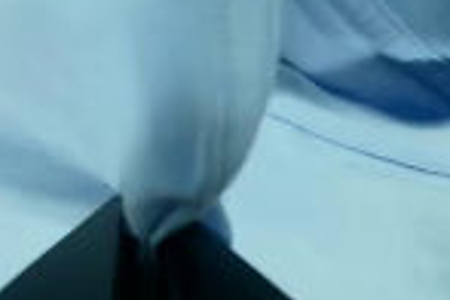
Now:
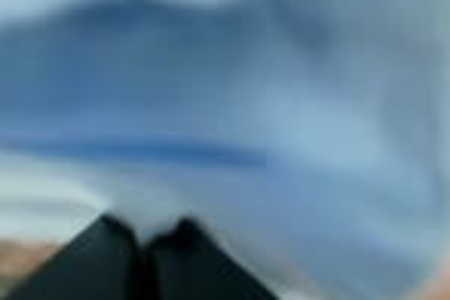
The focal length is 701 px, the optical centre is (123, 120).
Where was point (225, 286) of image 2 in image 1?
on the gripper
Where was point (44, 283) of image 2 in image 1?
on the gripper
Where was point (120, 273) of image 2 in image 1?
on the gripper
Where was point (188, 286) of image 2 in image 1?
on the gripper
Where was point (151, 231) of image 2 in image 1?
on the gripper
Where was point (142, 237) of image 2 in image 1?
on the gripper
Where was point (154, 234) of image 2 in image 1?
on the gripper
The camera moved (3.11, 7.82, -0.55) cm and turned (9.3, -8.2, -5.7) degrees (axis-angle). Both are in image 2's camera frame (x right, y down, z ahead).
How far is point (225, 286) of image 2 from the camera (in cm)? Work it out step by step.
Match in image 1: it moves with the camera, so can't triangulate
Estimated depth ≈ 11.5 cm
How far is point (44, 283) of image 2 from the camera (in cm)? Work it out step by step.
Match in image 1: it moves with the camera, so can't triangulate
Estimated depth ≈ 11.5 cm
